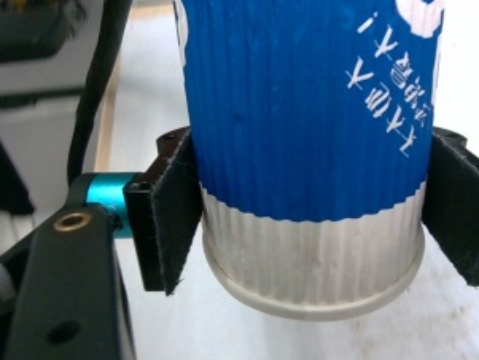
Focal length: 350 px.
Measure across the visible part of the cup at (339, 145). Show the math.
Actual size ≈ 5.9 cm
Endpoints: (194, 145), (430, 145)
Size in the image = 430 - 194 = 236 px
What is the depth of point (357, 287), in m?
0.09
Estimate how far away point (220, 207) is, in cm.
8.9
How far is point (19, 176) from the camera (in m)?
0.44
